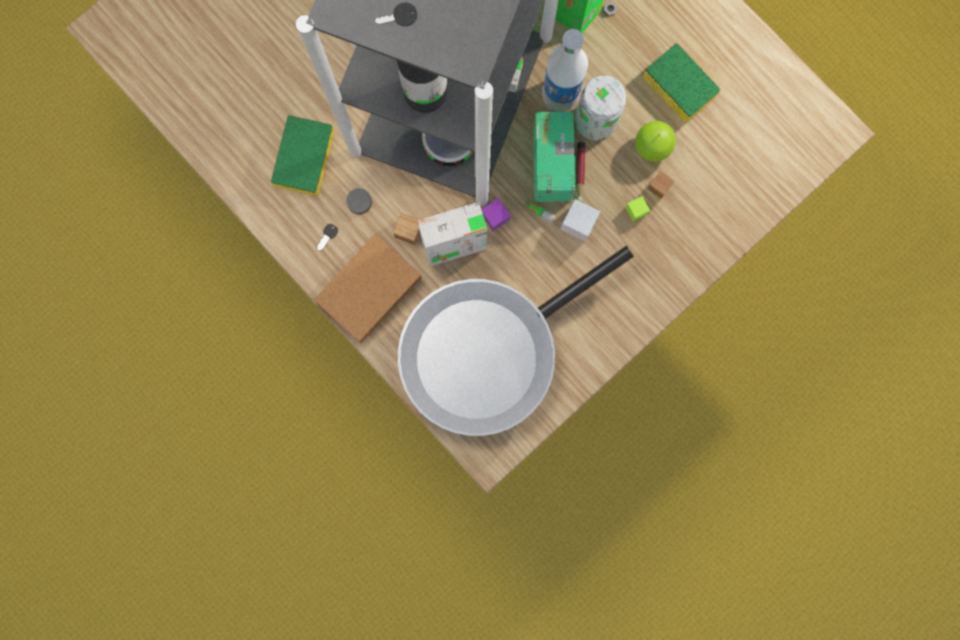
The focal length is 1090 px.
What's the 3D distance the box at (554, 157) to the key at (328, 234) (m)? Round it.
0.4 meters
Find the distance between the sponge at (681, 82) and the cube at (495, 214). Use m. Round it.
0.4 meters
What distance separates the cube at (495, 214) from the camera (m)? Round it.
1.7 meters
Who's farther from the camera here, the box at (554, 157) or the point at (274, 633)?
the point at (274, 633)
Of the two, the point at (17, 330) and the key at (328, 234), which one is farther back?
the point at (17, 330)
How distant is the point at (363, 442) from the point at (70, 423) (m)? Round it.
0.7 meters
